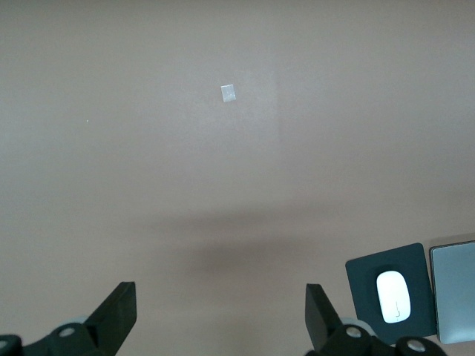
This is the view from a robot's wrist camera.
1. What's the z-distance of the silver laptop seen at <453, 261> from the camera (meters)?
0.578 m
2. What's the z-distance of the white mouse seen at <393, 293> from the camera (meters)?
0.573 m
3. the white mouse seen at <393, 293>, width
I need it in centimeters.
5.8 cm
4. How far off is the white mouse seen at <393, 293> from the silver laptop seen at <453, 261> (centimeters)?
13.8 cm
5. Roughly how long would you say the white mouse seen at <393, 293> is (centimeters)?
10.6 cm
